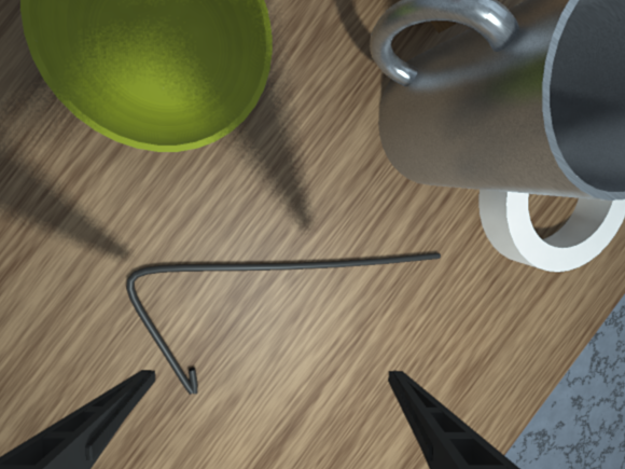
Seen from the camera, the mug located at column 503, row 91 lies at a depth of 13.0 centimeters.
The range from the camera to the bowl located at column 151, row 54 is 17.4 centimeters.
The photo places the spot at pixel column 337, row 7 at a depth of 20.0 centimeters.
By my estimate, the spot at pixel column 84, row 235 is 18.3 centimeters from the camera.
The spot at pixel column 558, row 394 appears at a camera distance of 137.3 centimeters.
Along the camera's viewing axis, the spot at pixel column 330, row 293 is 23.1 centimeters out.
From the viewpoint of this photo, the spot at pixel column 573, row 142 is 18.2 centimeters away.
